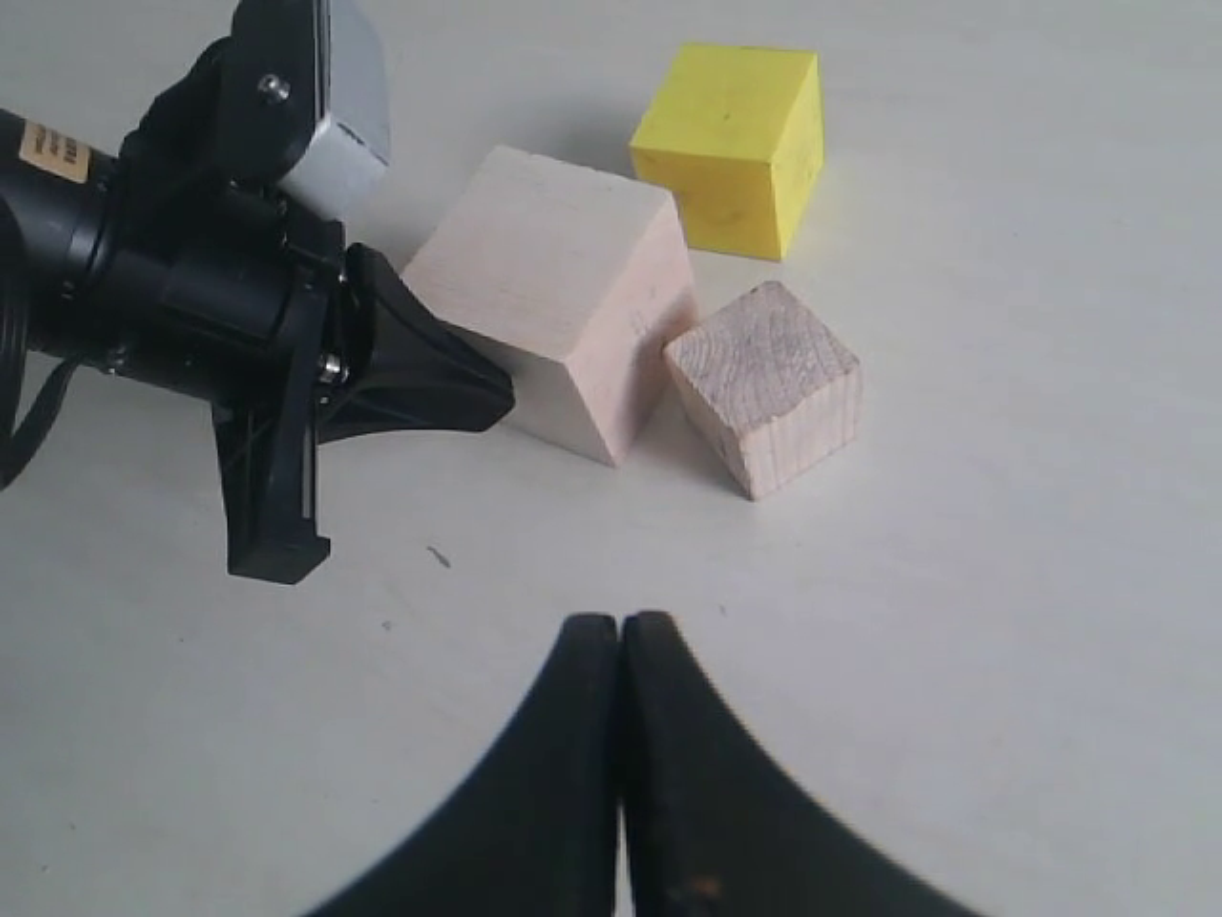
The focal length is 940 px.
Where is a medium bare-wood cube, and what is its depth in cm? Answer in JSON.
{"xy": [770, 384], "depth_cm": 31.9}
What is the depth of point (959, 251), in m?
0.387
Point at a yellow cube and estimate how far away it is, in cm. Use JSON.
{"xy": [734, 142], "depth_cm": 36.5}
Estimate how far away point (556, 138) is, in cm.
48.0
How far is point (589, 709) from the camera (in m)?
0.091
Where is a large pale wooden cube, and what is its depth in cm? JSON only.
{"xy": [556, 287], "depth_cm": 32.4}
